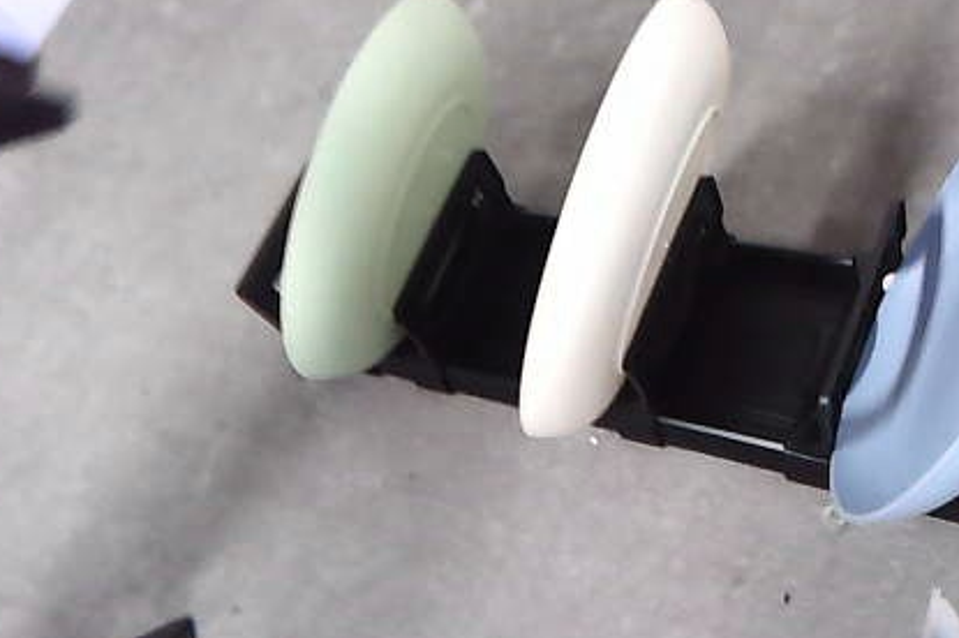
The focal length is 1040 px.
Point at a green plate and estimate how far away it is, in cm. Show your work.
Location: (405, 121)
Opposite edges: (299, 373), (456, 6)
Apparent size = √((456 − 299)² + (373 − 6)²) = 399 px
True size ≈ 18.7 cm
Distance = focal length × true size / apparent size = 1040 × 18.7 / 399 = 48.7 cm
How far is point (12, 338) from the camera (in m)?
0.73
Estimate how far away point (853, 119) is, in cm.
55.9
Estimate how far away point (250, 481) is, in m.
0.60
